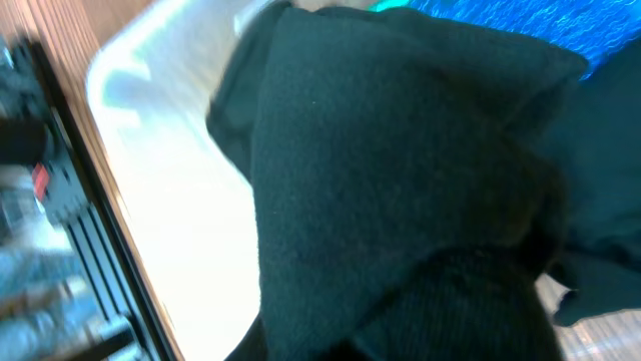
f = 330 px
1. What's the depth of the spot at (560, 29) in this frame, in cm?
approx. 19.0 cm
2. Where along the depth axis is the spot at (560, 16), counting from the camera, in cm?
approx. 19.0 cm
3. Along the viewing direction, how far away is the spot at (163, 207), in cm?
approx. 36.1 cm
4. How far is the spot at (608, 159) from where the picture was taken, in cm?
approx. 16.6 cm
